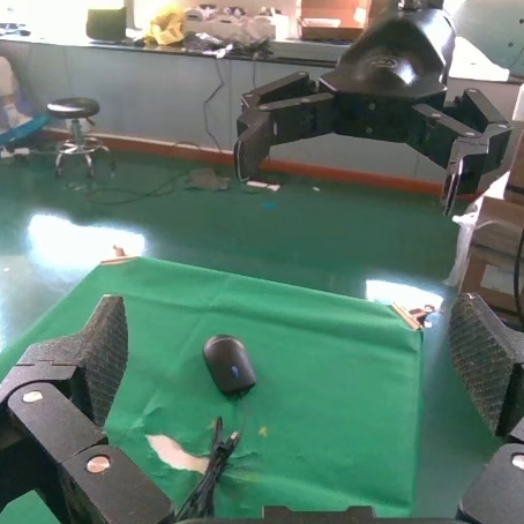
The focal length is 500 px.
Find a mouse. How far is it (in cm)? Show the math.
Pixel: (229, 361)
Edges: (218, 335), (240, 395)
Size in pixels = sqrt((240 - 218)^2 + (395 - 335)^2) = 64 px
True size: about 9.6 cm
Depth = focal length * true size / size in pixels = 500 * 9.6 / 64 = 75.0 cm
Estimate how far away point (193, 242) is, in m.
2.773
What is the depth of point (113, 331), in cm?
14.3
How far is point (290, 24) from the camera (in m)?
3.396
